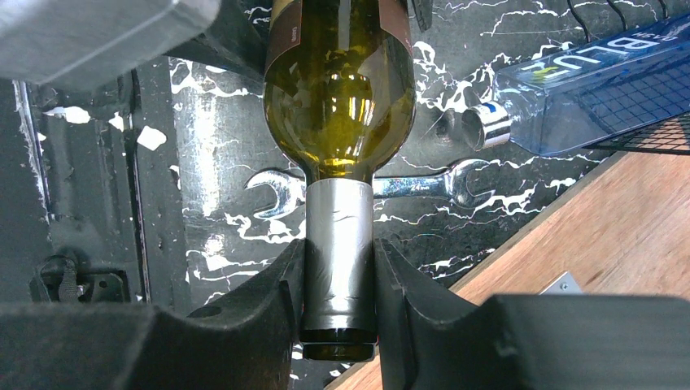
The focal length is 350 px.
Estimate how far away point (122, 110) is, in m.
0.277
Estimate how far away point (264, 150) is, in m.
0.298
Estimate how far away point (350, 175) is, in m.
0.144
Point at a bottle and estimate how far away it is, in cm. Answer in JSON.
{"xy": [576, 97], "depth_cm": 24.5}
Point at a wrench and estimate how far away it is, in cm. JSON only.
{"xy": [442, 186], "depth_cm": 33.0}
